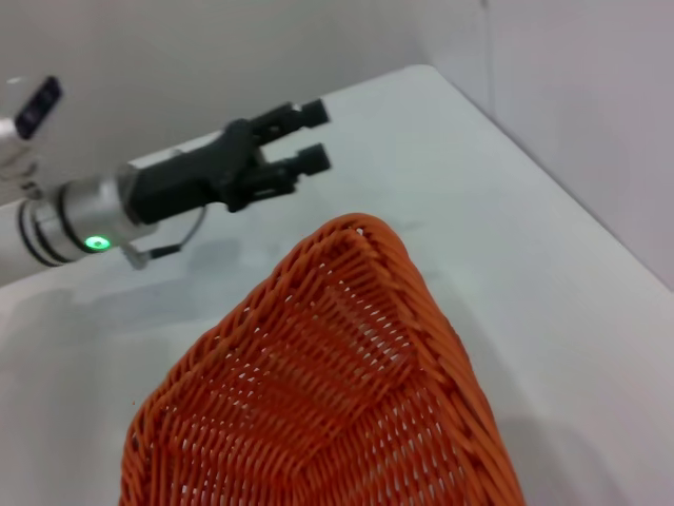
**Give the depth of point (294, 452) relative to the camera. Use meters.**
0.394m.

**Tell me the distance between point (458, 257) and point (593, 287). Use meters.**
0.101m.

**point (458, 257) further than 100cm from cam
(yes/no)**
No.

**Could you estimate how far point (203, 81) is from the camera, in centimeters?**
82.5cm.

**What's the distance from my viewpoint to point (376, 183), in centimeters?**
60.5cm.

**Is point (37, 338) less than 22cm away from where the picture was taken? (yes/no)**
No.

